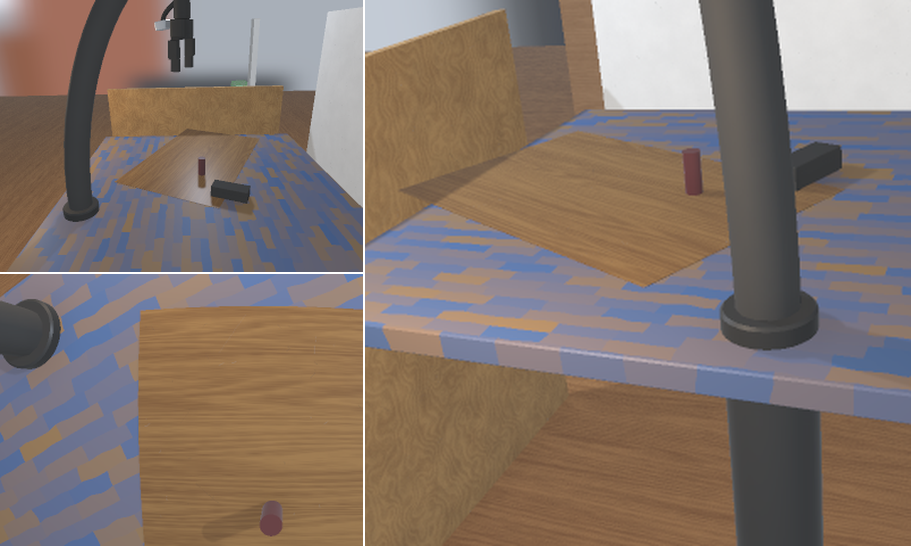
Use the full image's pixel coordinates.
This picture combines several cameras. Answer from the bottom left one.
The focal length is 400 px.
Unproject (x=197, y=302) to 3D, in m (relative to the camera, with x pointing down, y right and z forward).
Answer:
(-0.125, 0.015, 0.449)

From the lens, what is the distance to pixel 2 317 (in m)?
0.395

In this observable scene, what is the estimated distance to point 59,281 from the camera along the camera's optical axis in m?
0.495

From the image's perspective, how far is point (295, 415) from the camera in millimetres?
423

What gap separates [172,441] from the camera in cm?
45.8

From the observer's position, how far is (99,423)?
482 mm

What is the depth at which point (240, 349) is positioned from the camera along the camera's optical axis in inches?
17.20

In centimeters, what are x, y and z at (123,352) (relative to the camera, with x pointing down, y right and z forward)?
(-6.9, -7.1, 47.2)

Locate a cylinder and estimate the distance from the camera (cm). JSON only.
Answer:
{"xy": [271, 519], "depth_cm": 37.5}

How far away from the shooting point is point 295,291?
42.1cm

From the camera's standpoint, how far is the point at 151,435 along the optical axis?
465 millimetres
